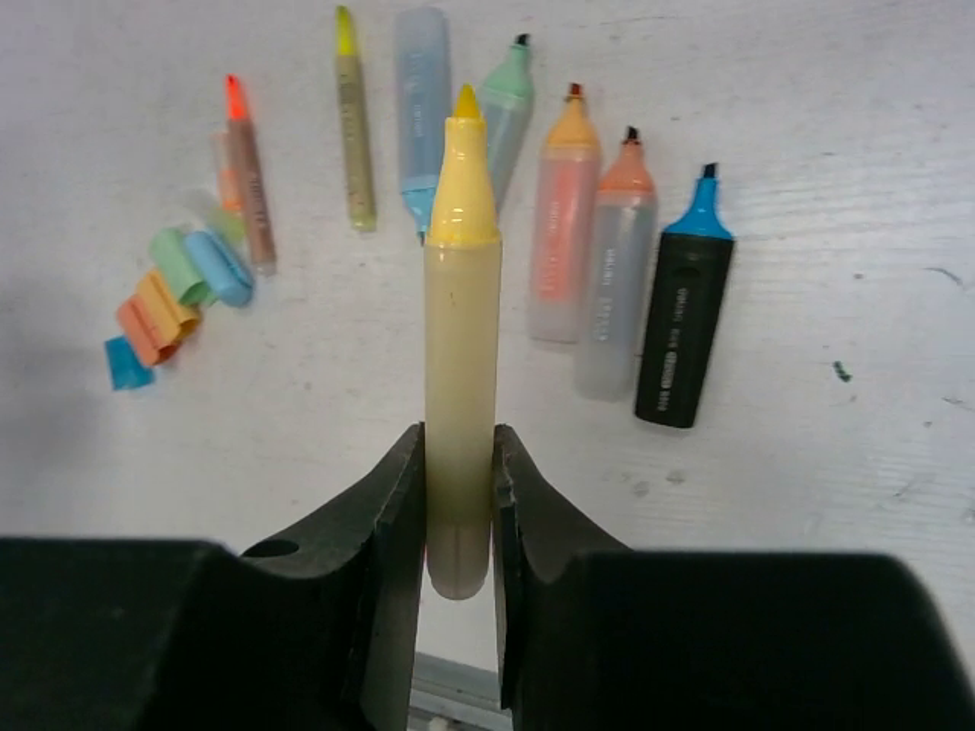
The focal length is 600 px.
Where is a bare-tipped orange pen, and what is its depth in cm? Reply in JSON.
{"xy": [246, 160], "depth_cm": 31.0}
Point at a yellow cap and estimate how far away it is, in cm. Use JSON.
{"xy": [346, 38], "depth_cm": 28.1}
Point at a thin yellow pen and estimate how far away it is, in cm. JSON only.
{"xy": [357, 153], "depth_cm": 28.2}
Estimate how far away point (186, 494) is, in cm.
36.4
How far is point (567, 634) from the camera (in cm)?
3.6
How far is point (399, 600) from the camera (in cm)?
8.6
